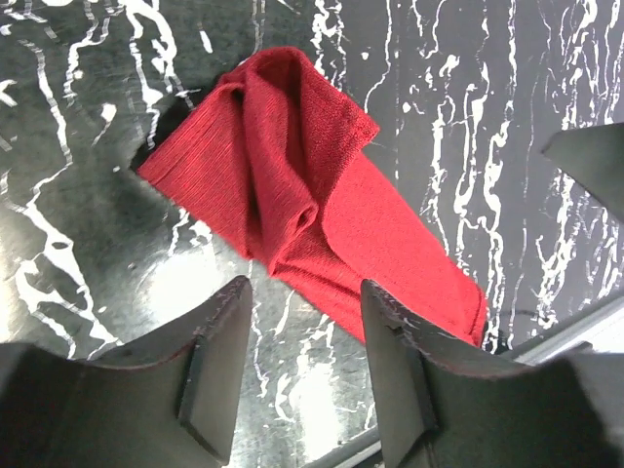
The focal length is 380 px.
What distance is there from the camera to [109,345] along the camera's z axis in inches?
7.70

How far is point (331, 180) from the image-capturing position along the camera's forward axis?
179mm

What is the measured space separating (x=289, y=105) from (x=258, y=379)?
0.172 m

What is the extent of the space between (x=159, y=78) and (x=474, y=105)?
0.241 meters

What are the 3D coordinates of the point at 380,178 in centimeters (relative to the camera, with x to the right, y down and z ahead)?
(4.4, -3.8, 24.6)

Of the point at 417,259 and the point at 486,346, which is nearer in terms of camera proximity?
the point at 417,259

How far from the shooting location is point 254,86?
0.173 metres

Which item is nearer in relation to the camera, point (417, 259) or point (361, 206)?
point (361, 206)

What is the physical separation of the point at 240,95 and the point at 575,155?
0.525ft

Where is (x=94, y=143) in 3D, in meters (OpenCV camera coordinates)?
(-0.101, -0.043, 0.174)

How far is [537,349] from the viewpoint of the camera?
44.5cm

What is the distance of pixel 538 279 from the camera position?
0.420 meters

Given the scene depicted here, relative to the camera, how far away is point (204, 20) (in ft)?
0.616

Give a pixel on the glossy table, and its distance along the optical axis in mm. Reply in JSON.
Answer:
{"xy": [88, 283], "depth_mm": 184}

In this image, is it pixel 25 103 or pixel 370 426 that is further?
pixel 370 426

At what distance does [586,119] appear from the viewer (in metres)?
0.405

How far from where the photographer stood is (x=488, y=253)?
0.358m

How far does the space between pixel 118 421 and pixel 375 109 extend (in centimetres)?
24.0
